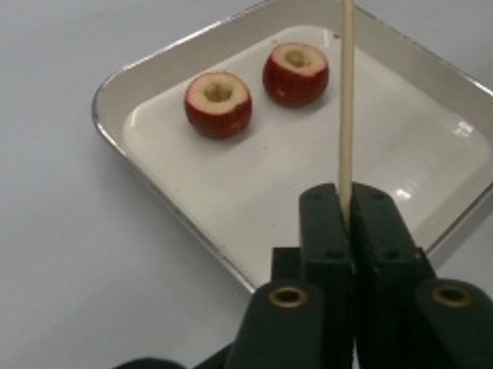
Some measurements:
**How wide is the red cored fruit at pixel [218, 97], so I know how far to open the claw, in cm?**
2.8 cm.

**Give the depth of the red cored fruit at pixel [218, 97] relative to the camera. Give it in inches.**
8.3 in.

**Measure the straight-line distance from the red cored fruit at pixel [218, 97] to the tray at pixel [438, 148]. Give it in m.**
0.105 m.

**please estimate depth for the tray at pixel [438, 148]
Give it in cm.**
21.8 cm.

